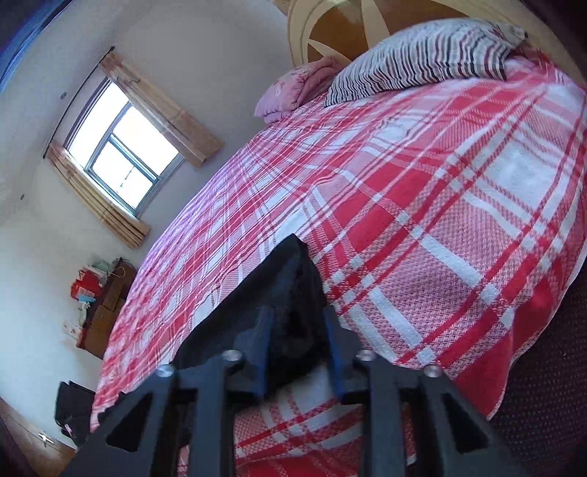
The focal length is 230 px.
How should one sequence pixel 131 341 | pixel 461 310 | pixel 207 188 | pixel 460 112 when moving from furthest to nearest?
pixel 207 188
pixel 131 341
pixel 460 112
pixel 461 310

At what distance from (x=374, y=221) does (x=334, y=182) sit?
4.36 inches

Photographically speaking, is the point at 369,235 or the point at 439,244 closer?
the point at 439,244

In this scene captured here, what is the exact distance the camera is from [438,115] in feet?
0.545

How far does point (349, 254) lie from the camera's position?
147 mm

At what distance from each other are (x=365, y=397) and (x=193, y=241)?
26.21 inches

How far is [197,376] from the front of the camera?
0.066m

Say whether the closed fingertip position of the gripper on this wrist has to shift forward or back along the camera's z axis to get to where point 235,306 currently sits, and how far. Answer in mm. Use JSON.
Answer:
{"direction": "forward", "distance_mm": 72}

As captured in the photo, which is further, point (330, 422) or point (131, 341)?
point (131, 341)

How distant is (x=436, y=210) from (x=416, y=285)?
0.046 m

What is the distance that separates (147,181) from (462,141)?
2.812 meters

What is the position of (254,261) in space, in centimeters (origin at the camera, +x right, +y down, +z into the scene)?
(-4.8, 1.0, 26.2)

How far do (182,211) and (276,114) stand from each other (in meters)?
0.887

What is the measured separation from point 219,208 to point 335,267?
1.963 feet

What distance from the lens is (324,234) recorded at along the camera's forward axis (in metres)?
0.188

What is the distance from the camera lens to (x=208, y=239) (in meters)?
0.544

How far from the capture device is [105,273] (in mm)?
2119

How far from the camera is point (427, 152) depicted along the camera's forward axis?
14.2 centimetres

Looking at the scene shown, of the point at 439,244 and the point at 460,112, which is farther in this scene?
the point at 460,112

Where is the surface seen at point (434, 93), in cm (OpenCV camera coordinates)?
(19.1, -21.9, 20.7)

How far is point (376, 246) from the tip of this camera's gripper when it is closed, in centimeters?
6.3

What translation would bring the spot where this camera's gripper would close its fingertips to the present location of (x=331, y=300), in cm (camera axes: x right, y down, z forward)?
(2.1, -0.8, 0.5)

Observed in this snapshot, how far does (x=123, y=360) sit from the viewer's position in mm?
524

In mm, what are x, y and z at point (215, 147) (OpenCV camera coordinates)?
(-800, -1061, 2001)

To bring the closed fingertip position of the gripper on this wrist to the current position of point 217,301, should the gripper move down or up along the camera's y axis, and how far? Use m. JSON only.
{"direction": "down", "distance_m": 0.026}

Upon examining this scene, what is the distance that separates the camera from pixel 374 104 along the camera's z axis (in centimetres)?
40.0

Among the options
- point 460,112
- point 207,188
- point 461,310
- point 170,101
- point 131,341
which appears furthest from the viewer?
point 170,101
